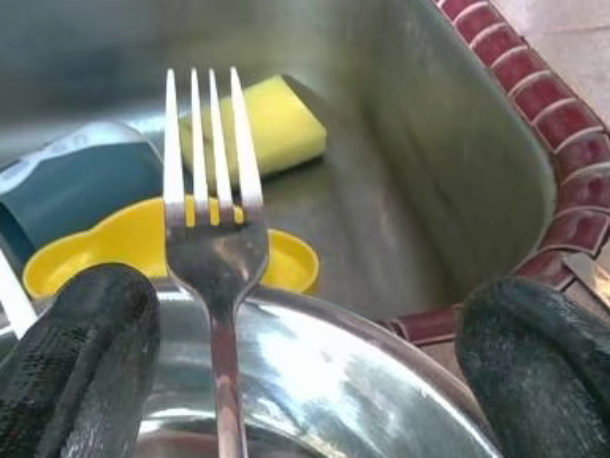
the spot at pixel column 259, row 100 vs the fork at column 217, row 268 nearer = fork at column 217, row 268
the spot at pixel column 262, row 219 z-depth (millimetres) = 154
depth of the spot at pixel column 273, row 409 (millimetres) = 141
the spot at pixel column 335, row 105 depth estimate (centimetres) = 45.2
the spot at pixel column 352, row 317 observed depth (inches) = 5.4
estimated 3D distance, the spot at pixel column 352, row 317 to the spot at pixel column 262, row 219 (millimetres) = 34
